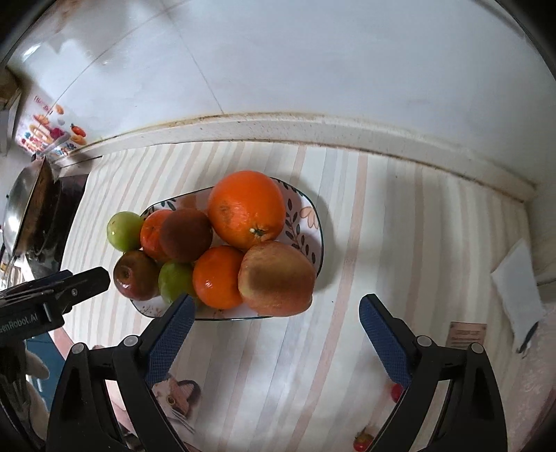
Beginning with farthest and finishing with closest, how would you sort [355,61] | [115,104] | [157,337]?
[115,104]
[355,61]
[157,337]

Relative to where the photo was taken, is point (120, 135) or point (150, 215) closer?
point (150, 215)

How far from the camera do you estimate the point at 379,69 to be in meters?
0.148

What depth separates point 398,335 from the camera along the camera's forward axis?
71 millimetres

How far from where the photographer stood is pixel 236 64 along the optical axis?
18.3cm

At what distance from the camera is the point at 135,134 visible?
12.85 inches

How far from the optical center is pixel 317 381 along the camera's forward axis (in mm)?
191

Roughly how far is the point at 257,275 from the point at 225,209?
6.4cm

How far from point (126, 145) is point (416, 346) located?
550 mm

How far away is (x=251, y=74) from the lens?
0.196 metres

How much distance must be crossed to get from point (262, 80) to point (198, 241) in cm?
19.5

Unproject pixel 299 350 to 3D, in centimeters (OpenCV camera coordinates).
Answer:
(2.4, 12.1, 20.6)

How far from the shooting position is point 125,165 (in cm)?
36.2

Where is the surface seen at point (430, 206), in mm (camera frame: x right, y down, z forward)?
(196, -38, 223)

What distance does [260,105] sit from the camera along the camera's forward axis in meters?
0.247

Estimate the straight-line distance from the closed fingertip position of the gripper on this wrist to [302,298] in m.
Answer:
0.039

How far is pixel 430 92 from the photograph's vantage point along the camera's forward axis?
0.476 ft

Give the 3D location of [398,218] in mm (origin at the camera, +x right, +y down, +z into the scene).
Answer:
(145, -21, 227)

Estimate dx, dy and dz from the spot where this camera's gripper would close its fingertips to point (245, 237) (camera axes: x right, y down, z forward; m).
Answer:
(-0.028, -0.035, 0.052)

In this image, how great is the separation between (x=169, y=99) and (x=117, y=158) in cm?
25.5

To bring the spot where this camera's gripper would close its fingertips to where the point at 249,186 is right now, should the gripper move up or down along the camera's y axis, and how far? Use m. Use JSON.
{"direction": "up", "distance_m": 0.079}

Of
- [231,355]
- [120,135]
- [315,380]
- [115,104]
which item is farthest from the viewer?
[120,135]

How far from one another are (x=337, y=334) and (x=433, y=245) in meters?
0.154

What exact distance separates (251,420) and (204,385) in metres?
0.073

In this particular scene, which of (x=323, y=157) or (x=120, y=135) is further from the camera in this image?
(x=120, y=135)

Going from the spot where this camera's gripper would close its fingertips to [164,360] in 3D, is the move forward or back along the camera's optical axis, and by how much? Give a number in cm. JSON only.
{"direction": "back", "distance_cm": 5.8}

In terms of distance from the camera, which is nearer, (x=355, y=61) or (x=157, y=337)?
(x=157, y=337)
